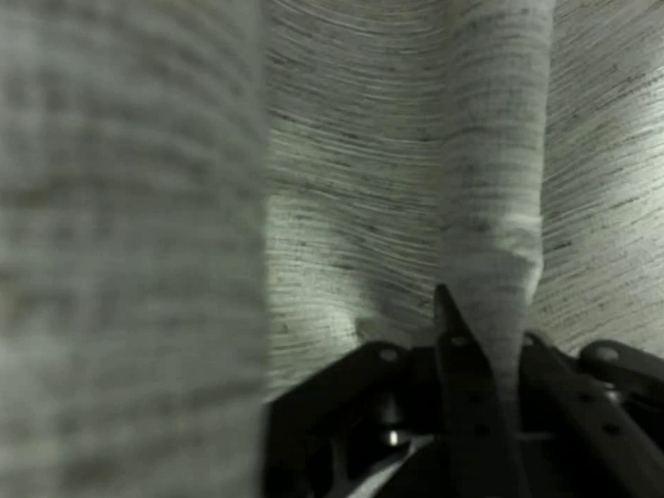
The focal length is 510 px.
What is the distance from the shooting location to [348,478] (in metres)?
0.11

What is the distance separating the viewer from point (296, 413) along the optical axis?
0.10 metres

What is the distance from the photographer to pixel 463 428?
8.7 cm

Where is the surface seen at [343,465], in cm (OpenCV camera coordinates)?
(0.2, 4.6, 10.9)

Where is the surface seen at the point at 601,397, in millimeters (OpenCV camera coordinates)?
(51, 28, 94)

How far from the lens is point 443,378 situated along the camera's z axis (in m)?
0.10

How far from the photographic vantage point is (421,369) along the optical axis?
0.404 feet

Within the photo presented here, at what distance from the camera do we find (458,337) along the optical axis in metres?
0.13

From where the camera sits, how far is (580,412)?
0.295 feet

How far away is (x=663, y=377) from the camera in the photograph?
0.10m

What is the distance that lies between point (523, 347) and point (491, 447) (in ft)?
0.15

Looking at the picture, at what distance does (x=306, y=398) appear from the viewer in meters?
0.10

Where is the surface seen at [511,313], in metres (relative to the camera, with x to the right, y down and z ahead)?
(0.049, 0.018, 0.138)
